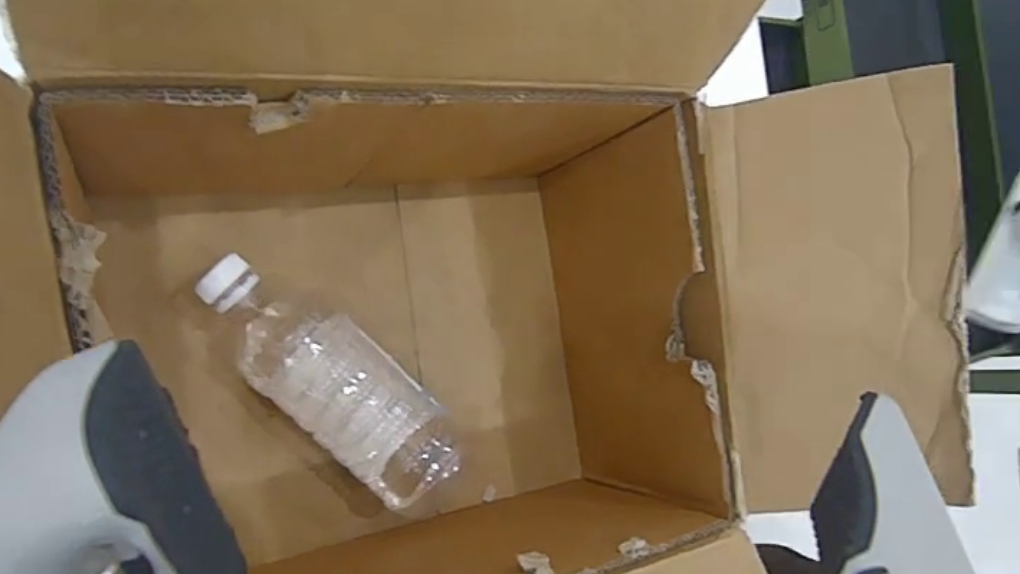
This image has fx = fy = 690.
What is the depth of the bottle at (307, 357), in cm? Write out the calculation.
Physical size ≈ 18.8 cm
Opposite edges: (208, 271), (445, 478)
Size in the image = √((445 - 208)² + (478 - 271)²) = 315 px
Depth = focal length · physical size / size in the image = 690 · 18.8 / 315 = 41.2 cm
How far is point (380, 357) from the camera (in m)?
0.421
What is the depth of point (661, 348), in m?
0.409
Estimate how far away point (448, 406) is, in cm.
46.4
